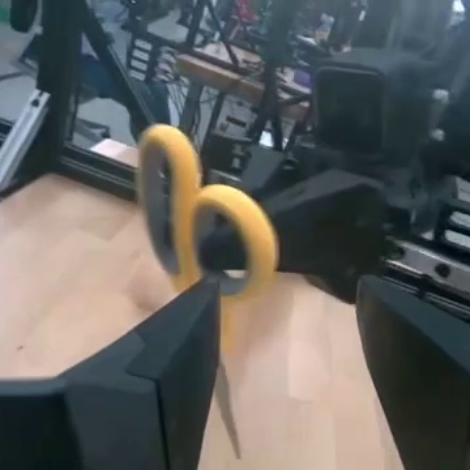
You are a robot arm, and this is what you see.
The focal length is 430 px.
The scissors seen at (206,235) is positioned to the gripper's left.
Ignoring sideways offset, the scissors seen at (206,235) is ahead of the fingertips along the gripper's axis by 0.059 meters.
